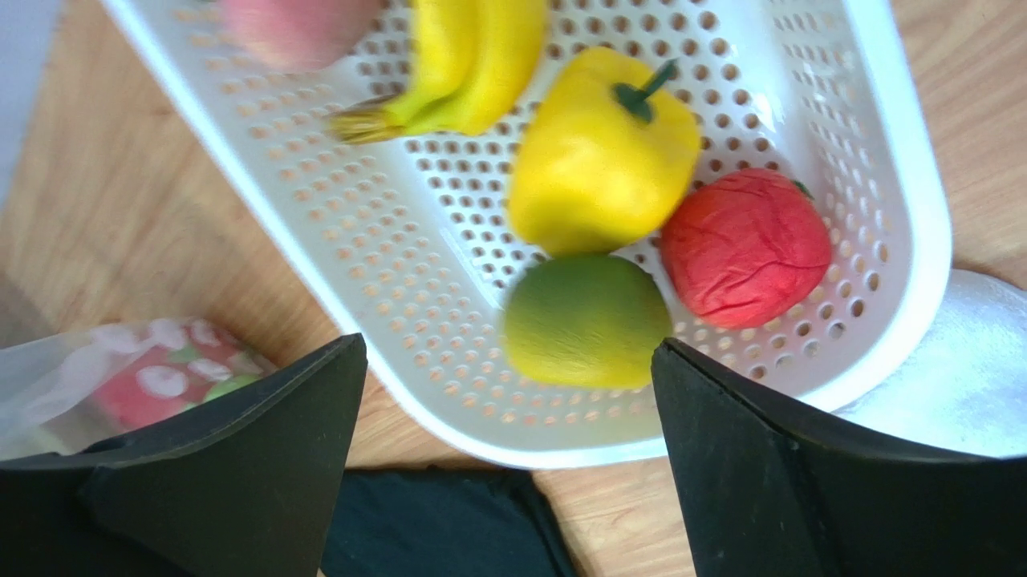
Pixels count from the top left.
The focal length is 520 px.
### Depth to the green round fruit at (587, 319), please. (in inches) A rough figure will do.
8 inches

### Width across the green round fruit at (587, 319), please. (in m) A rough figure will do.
0.07 meters

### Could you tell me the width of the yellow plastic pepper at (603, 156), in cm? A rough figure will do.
7 centimeters

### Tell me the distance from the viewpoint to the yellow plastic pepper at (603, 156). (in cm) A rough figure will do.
19 centimeters

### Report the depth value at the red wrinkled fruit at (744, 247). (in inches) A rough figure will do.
8 inches

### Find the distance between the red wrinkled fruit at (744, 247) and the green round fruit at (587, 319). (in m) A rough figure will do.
0.07 meters

